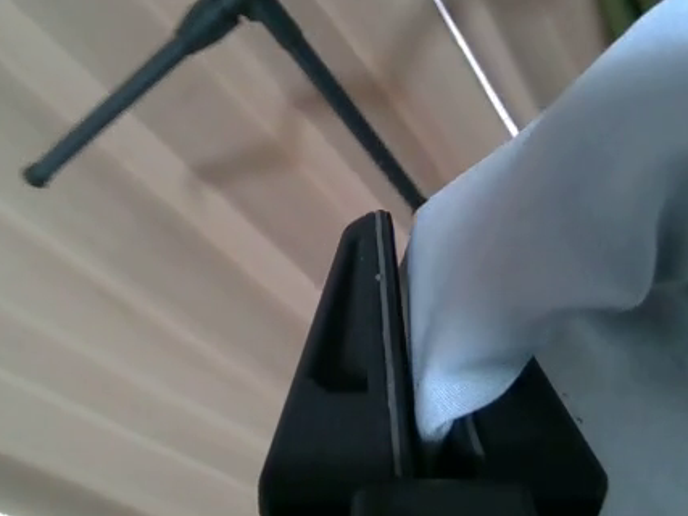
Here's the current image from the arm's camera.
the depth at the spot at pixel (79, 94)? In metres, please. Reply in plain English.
The spot at pixel (79, 94) has a depth from the camera of 0.624 metres.
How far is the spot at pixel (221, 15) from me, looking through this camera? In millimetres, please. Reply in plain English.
The spot at pixel (221, 15) sits 449 millimetres from the camera.
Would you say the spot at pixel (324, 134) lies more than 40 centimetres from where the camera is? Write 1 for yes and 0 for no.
1
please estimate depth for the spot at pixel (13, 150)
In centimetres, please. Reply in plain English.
The estimated depth of the spot at pixel (13, 150) from the camera is 66.3 centimetres.
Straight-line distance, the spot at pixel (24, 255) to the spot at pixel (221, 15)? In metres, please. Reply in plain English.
The Euclidean distance from the spot at pixel (24, 255) to the spot at pixel (221, 15) measures 0.513 metres.
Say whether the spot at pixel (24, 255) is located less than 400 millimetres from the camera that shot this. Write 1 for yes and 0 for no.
0
